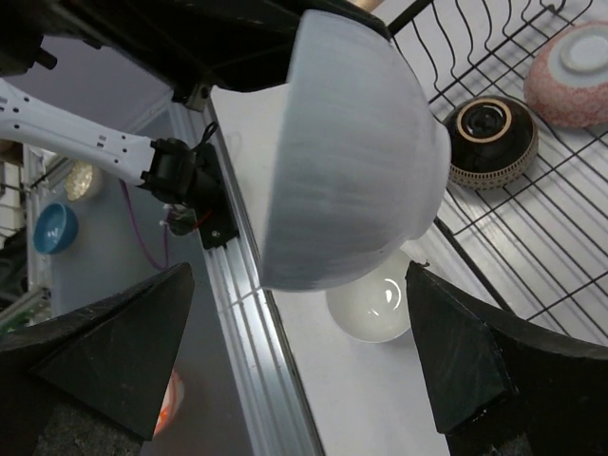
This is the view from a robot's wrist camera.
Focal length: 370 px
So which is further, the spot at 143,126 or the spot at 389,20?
the spot at 143,126
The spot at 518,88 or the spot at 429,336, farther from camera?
the spot at 518,88
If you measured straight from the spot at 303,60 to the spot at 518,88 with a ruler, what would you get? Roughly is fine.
approx. 46 cm
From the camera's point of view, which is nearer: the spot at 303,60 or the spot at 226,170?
the spot at 303,60
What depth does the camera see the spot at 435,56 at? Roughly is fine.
approx. 54 cm
